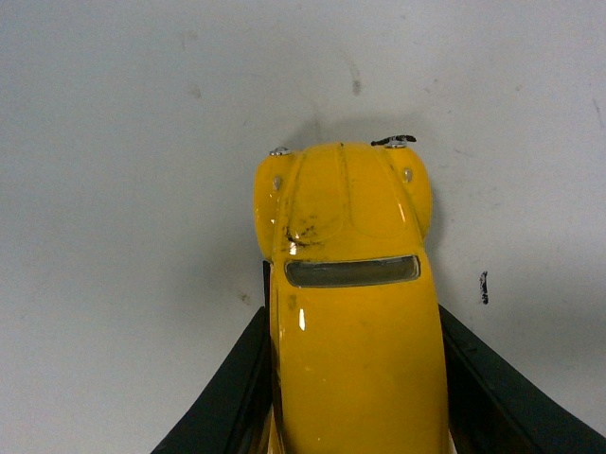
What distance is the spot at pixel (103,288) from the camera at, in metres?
0.113 metres
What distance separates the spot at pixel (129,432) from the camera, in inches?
4.2 inches
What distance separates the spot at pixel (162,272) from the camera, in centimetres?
11.3 centimetres
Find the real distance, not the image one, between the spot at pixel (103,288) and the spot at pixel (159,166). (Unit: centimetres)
4.0 centimetres
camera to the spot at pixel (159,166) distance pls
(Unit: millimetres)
117 millimetres
